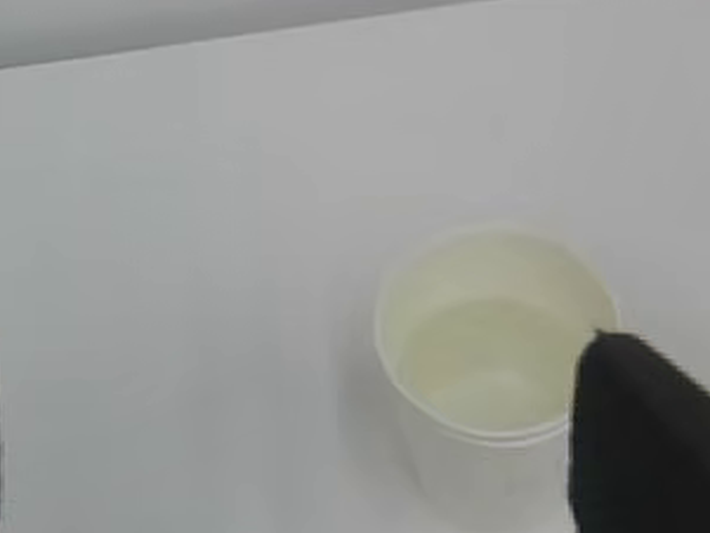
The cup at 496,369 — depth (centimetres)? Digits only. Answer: 43.1
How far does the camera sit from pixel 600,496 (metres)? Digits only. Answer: 0.114
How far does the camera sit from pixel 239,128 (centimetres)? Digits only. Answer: 52.1
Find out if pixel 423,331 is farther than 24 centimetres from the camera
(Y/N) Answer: Y
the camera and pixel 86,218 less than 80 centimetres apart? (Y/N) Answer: Y
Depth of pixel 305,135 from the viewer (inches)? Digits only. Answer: 20.3
